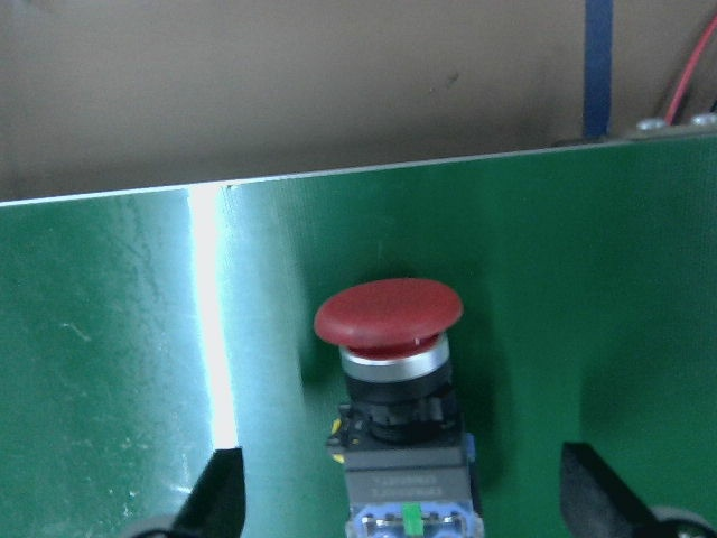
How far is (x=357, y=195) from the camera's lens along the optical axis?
156 mm

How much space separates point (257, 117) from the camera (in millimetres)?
224

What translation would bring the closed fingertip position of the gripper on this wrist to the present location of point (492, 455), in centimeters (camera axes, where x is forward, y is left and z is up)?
(0.7, -3.0, -0.2)

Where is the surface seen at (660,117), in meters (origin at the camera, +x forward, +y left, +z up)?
(0.205, -0.118, 0.060)

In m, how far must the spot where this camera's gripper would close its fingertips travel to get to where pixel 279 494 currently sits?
0.048

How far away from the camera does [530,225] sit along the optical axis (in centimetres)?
15.2

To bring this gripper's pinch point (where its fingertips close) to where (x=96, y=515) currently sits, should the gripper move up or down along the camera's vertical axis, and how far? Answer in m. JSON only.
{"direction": "down", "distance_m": 0.031}

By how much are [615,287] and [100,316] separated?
16.3cm

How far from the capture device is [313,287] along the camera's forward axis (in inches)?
6.43

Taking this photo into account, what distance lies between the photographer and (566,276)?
15.4 cm

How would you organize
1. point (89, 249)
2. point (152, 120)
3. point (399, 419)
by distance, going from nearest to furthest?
point (399, 419) < point (89, 249) < point (152, 120)

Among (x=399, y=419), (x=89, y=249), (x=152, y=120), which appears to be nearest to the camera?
(x=399, y=419)

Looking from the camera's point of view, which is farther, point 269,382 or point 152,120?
point 152,120

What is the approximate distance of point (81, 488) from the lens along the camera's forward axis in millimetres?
187

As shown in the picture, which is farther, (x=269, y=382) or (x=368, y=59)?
(x=368, y=59)

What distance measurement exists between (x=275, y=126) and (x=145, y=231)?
83mm

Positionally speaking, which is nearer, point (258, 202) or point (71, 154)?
point (258, 202)

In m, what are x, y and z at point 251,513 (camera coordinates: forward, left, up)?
(0.180, 0.038, -0.085)

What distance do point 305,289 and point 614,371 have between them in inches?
3.84

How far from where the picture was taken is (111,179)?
237mm

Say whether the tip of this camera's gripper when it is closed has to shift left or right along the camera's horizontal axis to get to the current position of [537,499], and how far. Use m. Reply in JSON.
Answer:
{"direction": "right", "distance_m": 0.045}

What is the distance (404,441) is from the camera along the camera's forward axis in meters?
0.145

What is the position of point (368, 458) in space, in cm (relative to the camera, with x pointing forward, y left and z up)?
(14.6, -0.2, -5.3)

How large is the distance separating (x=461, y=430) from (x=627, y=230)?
0.074m

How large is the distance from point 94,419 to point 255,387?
6.0 centimetres

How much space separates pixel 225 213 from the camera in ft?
0.531

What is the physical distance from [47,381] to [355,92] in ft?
0.524
